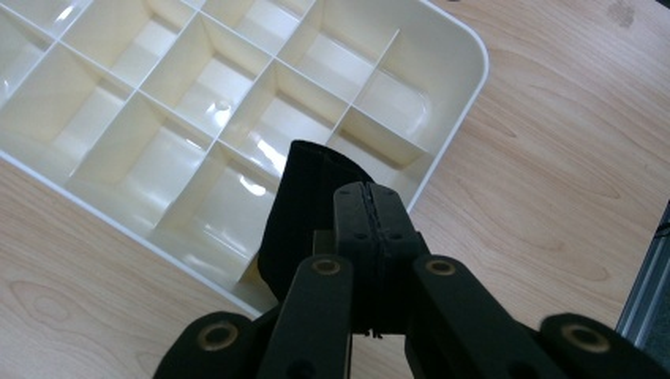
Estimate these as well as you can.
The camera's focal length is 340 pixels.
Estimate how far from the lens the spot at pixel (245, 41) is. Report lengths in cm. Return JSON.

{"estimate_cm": 22.3}

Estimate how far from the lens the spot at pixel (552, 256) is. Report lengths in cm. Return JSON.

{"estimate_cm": 26.8}

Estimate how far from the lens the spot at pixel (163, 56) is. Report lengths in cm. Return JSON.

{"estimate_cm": 21.6}

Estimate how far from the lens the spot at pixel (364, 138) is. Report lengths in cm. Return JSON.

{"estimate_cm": 25.8}

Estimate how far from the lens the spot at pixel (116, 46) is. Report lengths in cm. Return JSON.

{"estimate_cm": 25.3}

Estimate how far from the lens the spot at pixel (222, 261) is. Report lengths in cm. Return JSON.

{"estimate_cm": 23.8}

